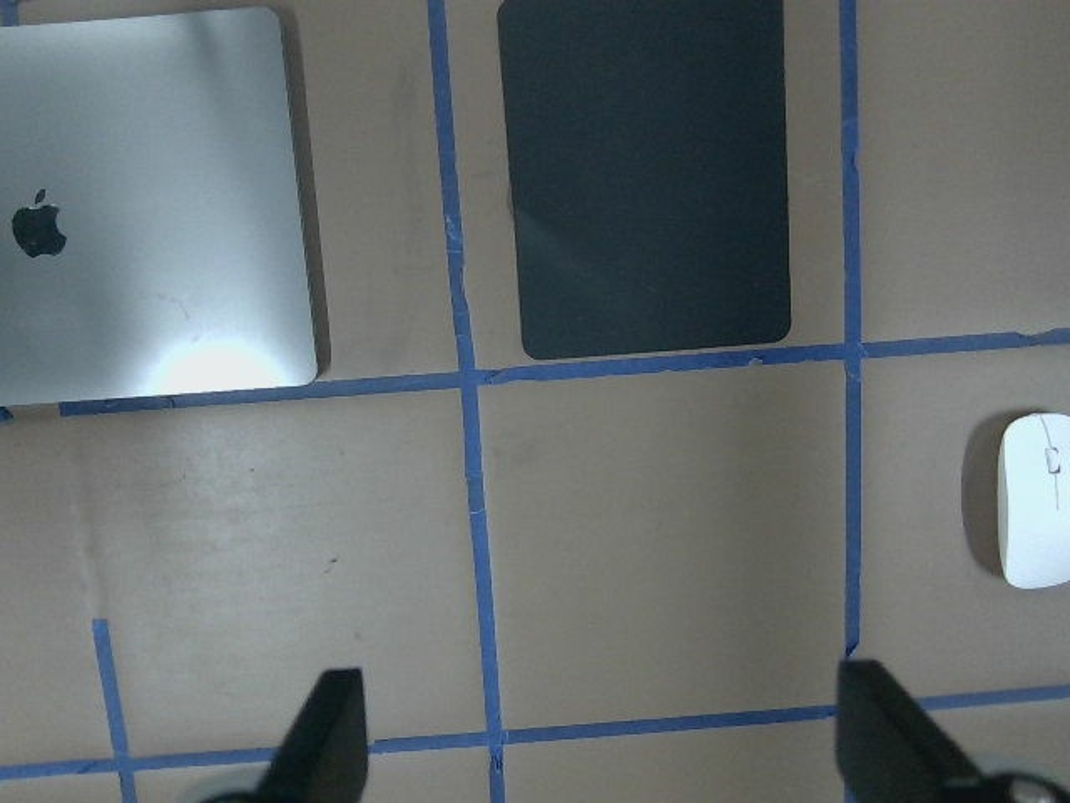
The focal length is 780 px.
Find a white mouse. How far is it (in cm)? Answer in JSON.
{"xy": [1034, 450], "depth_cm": 46.8}
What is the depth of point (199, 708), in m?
0.502
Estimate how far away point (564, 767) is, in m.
0.520
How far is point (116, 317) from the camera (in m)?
0.454
